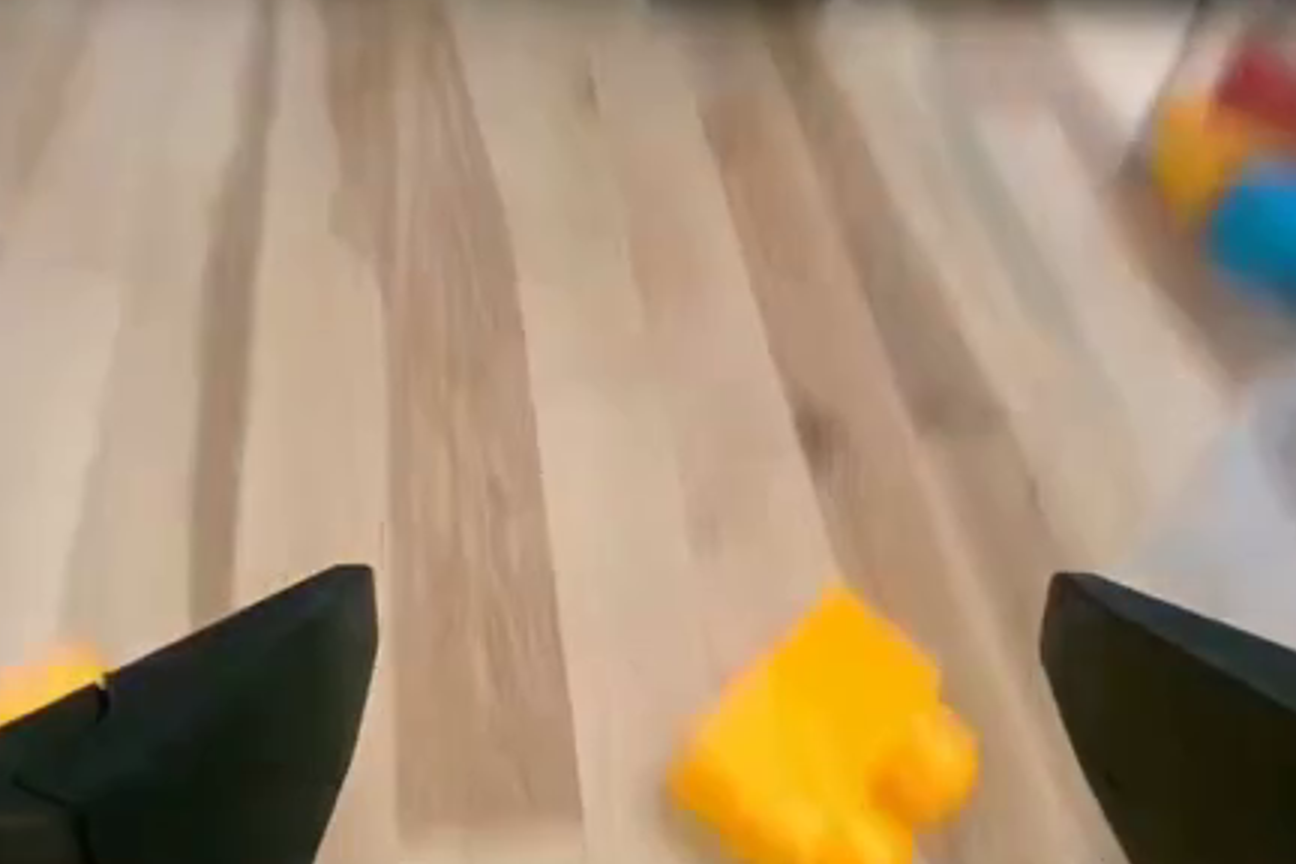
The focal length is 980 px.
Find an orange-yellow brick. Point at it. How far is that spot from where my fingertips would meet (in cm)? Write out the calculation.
Where the fingertips would meet: at (717, 607), depth ~ 10.9 cm
Orange-yellow brick: at (826, 763), depth ~ 23.5 cm
Ahead = object depth - fingertip depth = 23.5 - 10.9 = 12.6 cm
Right of the fingertips ~ 3.9 cm
Down from the fingertips ~ 5.9 cm
Total distance = sqrt(ahead**2 + right**2 + down**2) = sqrt(12.6**2 + 3.9**2 + 5.9**2) = 14.4 cm
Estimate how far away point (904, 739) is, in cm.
24.2
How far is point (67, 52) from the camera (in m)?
0.394
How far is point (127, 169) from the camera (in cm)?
36.0
